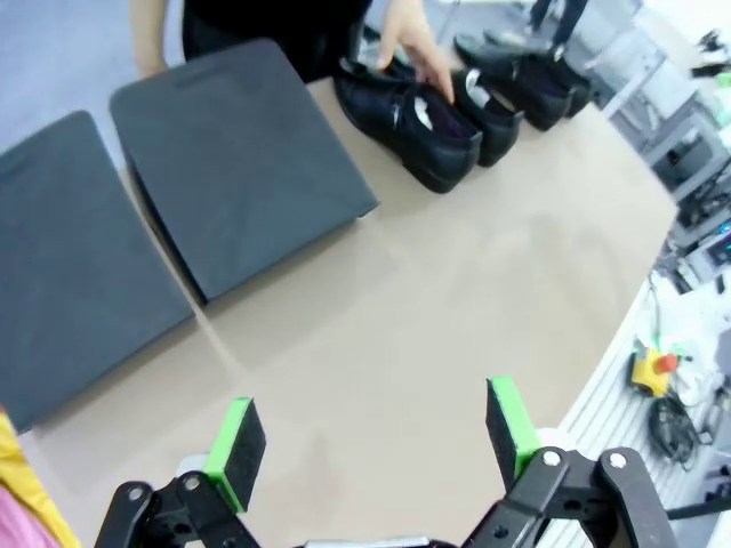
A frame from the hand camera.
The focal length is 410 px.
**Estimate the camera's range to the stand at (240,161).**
15.6 in.

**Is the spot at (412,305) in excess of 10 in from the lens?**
Yes.

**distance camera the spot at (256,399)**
15.5 in.

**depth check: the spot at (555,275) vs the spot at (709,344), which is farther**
The spot at (709,344).

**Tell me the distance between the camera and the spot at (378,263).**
19.4 in.

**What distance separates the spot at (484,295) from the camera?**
20.4 in.

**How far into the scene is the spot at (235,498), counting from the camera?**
4.4 in.

